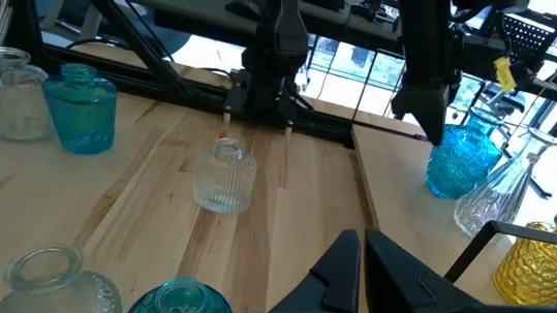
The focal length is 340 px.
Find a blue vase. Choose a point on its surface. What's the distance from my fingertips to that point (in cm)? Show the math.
Where the fingertips would meet: pixel (362, 243), depth ≈ 10.9 cm
Blue vase: pixel (80, 93), depth ≈ 37.0 cm
Ahead = object depth − fingertip depth = 37.0 − 10.9 = 26.1 cm
Right of the fingertips ≈ -29.0 cm
Down from the fingertips ≈ -12.3 cm
Distance = √(ahead² + right² + down²) = √(26.1² + (-29.0)² + (-12.3)²) = 40.9 cm
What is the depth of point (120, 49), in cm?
65.5
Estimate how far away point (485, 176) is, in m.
0.450
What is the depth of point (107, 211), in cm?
35.4
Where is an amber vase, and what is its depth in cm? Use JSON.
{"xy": [544, 270], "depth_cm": 32.6}
